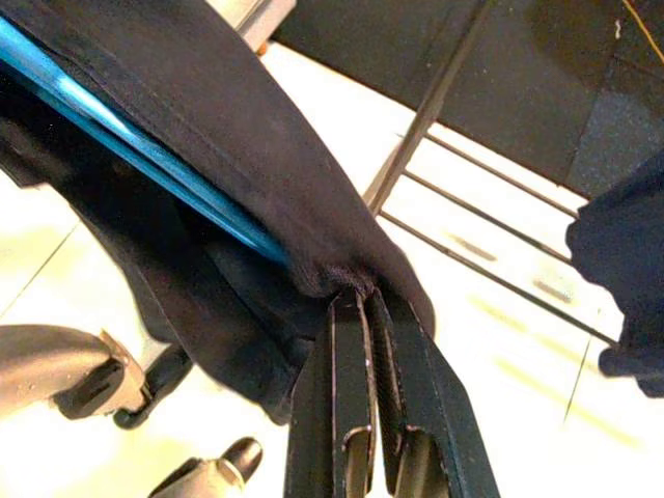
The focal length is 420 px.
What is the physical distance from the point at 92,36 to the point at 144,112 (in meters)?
0.018

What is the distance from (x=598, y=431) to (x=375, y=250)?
92.6cm

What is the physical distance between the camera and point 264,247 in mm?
108

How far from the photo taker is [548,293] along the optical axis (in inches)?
34.56

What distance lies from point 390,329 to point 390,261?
21 mm

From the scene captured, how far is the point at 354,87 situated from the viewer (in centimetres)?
103.5

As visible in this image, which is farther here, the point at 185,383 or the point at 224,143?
the point at 185,383

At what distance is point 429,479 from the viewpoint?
6.4cm

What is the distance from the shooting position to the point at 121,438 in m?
0.728

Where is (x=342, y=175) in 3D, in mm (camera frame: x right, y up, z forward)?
(3, 17, 105)

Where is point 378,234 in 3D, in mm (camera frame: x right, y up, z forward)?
(11, 2, 101)

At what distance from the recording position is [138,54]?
88mm

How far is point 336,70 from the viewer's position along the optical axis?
1.053 meters

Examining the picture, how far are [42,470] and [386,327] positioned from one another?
877mm

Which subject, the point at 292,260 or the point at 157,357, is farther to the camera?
the point at 157,357

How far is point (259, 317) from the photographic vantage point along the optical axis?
0.480 feet

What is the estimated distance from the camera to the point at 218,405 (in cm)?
75.5

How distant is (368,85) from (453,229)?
1.372ft

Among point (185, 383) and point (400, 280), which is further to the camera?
point (185, 383)

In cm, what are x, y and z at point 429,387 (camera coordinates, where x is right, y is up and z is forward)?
(1.6, -2.4, 7.1)

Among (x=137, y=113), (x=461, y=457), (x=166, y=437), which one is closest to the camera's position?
(x=461, y=457)

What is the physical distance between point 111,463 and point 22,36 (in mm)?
814

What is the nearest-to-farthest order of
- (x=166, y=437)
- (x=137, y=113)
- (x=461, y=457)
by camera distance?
(x=461, y=457)
(x=137, y=113)
(x=166, y=437)
